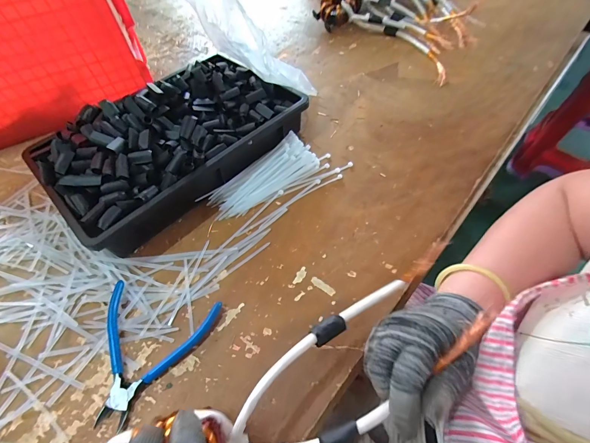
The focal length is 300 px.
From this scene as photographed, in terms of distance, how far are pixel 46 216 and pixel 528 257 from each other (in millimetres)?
622

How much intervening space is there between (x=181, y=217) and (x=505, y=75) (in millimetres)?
653

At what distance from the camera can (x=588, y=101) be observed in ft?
3.77

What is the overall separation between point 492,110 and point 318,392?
536 millimetres

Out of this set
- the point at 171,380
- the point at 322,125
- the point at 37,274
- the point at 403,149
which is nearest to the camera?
the point at 171,380

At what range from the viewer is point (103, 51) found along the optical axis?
0.50 m

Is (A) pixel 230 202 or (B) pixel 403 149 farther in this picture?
(B) pixel 403 149

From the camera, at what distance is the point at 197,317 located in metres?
0.35

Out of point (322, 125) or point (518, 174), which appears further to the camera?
point (518, 174)

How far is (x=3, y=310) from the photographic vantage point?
36.7cm

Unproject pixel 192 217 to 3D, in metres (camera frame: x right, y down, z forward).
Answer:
(-0.146, -0.006, 0.429)

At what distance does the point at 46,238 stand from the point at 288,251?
34.0 centimetres

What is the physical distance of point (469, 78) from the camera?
1.911 ft

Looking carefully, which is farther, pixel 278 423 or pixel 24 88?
pixel 24 88

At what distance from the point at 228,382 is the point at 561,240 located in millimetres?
362

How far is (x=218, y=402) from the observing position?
30.1cm

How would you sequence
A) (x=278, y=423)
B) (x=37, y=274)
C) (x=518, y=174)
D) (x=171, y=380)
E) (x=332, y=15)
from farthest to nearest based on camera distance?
(x=518, y=174) → (x=332, y=15) → (x=37, y=274) → (x=171, y=380) → (x=278, y=423)

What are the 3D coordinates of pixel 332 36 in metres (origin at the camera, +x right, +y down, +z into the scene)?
(0.088, -0.426, 0.697)

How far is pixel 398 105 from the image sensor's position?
0.55m

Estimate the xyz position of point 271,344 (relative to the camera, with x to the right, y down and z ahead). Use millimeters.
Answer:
(-26, 134, 329)

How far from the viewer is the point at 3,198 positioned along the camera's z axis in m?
0.48

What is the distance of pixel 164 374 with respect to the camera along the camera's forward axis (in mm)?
318

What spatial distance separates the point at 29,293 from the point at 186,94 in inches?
13.37
